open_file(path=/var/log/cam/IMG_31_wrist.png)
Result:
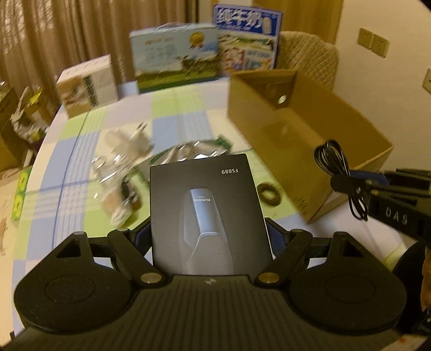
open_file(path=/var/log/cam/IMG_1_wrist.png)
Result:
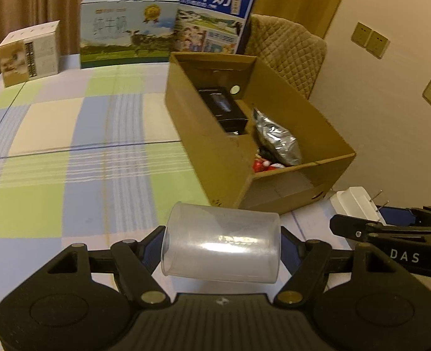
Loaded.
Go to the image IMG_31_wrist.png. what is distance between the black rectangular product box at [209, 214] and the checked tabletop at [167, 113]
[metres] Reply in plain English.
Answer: Approximately 0.444 meters.
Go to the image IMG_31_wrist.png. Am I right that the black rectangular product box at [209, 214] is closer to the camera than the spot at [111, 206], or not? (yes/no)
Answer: Yes.
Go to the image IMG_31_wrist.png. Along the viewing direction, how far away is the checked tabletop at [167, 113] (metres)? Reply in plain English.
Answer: I'd say 0.520 meters.
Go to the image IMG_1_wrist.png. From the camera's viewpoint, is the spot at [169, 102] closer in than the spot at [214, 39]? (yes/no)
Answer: Yes.
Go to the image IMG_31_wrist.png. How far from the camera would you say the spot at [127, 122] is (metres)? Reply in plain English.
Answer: Around 0.497 meters.
